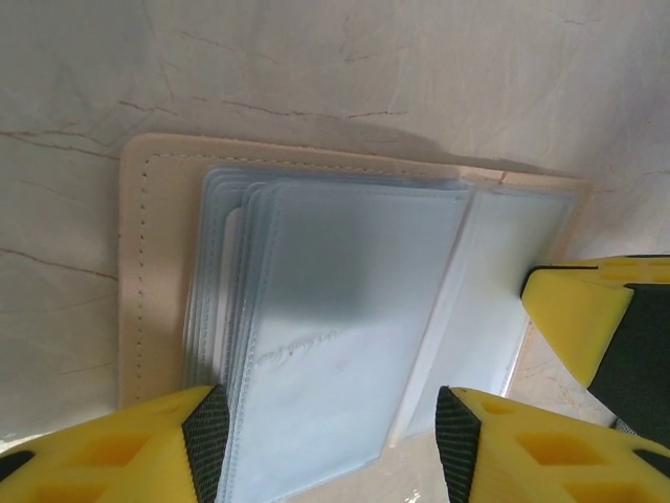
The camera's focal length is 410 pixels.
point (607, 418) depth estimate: 33 centimeters
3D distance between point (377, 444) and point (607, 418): 30 centimeters
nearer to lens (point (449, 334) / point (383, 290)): Point (383, 290)
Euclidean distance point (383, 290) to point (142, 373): 6 centimeters
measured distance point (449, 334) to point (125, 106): 12 centimeters
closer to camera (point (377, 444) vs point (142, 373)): Point (142, 373)
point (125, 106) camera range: 7 centimeters
